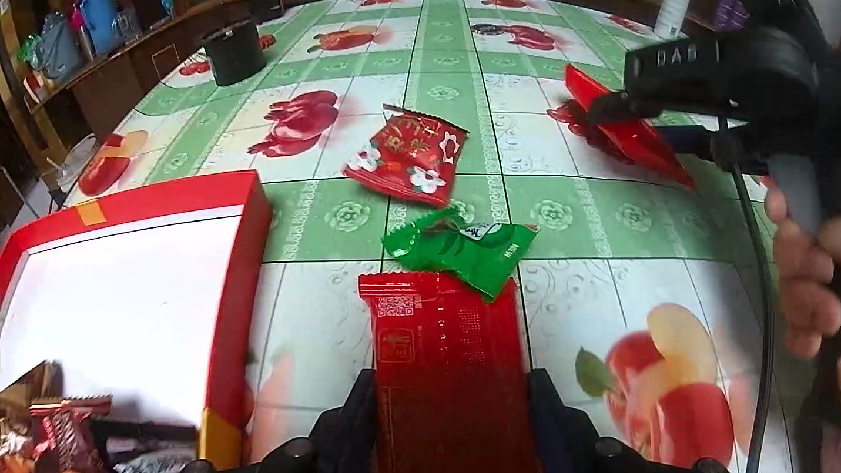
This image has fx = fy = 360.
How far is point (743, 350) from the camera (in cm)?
13.8
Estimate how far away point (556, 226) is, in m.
0.174
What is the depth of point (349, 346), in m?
0.136
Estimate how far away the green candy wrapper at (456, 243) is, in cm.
16.0
